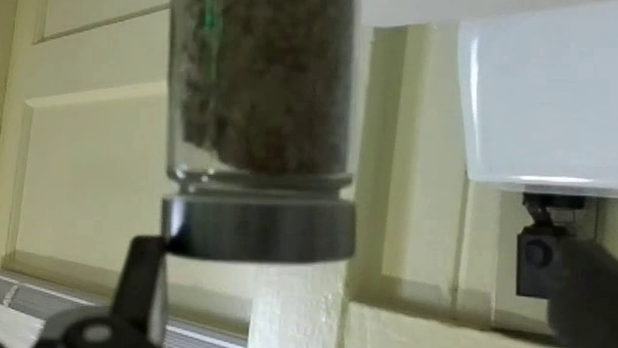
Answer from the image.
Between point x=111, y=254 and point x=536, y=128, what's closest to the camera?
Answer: point x=536, y=128
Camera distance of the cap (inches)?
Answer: 5.7
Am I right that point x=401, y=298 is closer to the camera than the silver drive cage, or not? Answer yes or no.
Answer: Not visible
